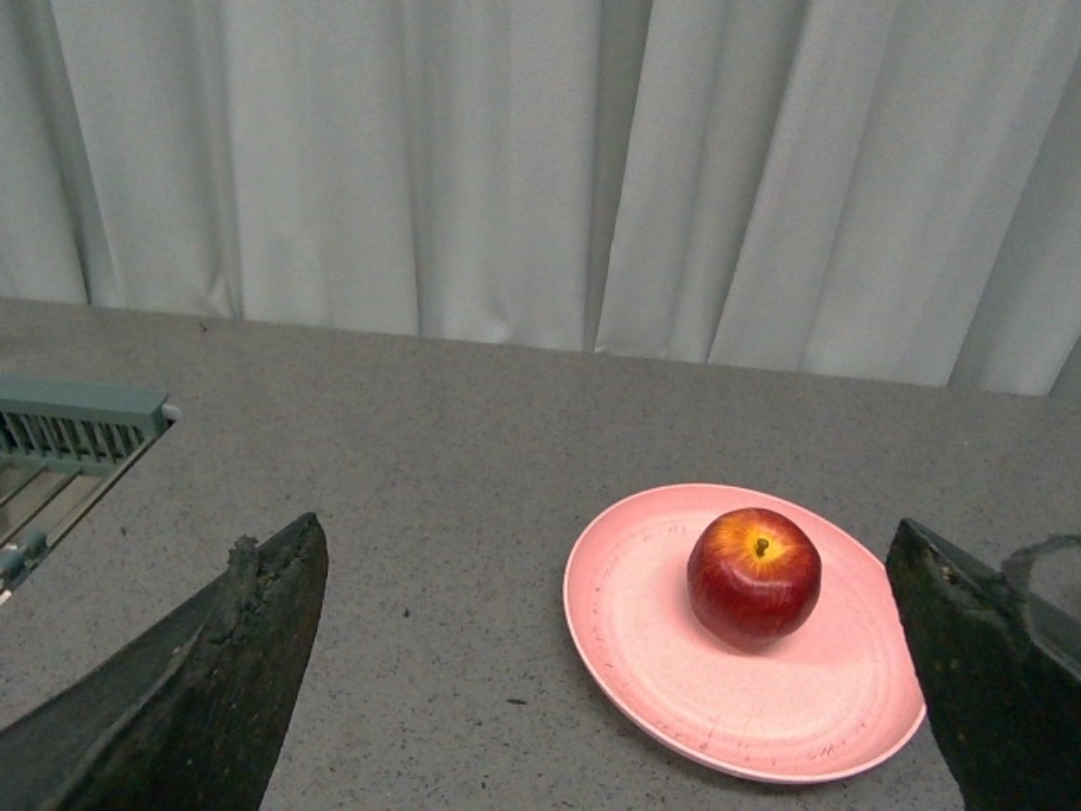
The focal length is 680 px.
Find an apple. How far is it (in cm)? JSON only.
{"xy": [755, 576], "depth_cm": 38.8}
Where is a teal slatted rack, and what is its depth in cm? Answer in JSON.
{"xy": [68, 440], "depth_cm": 65.0}
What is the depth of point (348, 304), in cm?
75.5
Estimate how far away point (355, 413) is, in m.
0.629
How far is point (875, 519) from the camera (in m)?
0.547
